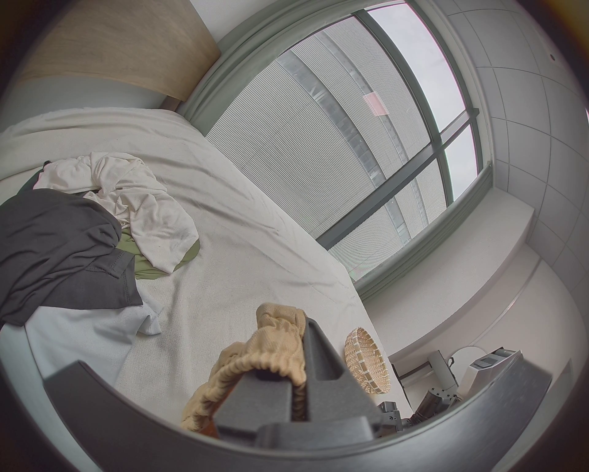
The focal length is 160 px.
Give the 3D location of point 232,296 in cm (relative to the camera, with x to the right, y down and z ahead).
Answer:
(-13.5, 13.4, 32.6)

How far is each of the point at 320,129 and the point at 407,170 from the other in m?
0.909

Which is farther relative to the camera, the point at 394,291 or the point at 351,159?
the point at 394,291

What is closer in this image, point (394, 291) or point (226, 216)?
point (226, 216)

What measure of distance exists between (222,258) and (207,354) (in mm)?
227

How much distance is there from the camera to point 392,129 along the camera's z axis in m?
1.074

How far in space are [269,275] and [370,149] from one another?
1307 mm

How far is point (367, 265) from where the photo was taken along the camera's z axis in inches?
67.40

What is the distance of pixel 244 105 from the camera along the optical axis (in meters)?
0.867

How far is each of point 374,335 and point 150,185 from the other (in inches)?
51.47

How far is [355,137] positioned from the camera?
42.98 inches

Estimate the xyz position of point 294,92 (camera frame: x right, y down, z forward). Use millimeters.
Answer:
(6, -1002, 870)

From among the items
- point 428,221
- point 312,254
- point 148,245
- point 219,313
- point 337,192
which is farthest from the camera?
point 428,221

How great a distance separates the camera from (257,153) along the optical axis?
1.058 m

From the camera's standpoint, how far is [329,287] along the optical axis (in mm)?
850

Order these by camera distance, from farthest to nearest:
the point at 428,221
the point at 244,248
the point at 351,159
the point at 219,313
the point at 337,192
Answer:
1. the point at 428,221
2. the point at 337,192
3. the point at 351,159
4. the point at 244,248
5. the point at 219,313

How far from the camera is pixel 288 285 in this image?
0.534 m

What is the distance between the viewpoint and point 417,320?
1.337m

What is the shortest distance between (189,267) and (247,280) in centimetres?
15.5

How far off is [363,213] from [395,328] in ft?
4.452

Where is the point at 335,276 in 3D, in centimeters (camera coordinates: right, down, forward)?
(30.6, 29.0, 112.0)

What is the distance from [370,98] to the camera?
929 mm

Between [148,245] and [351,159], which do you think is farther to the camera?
[351,159]
